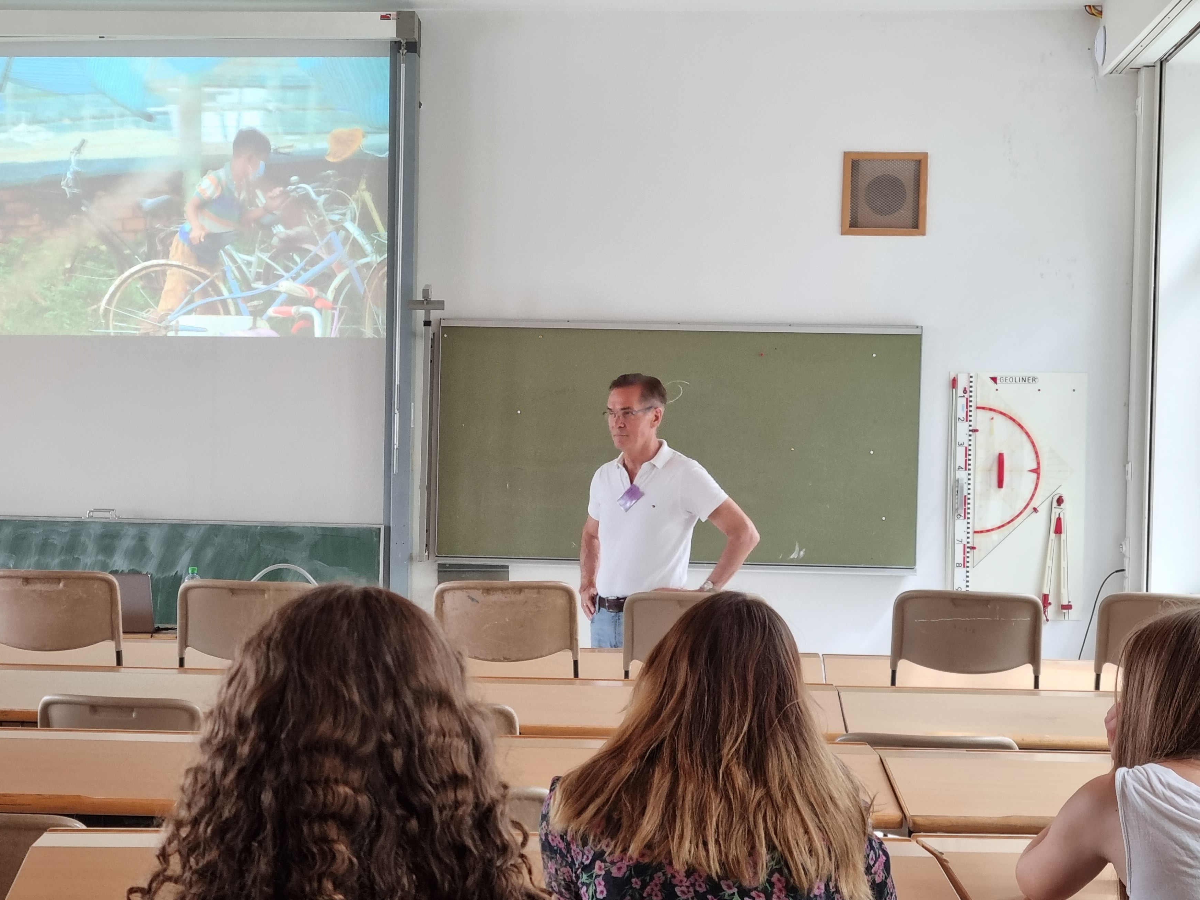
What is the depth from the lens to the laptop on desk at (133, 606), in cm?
525.4
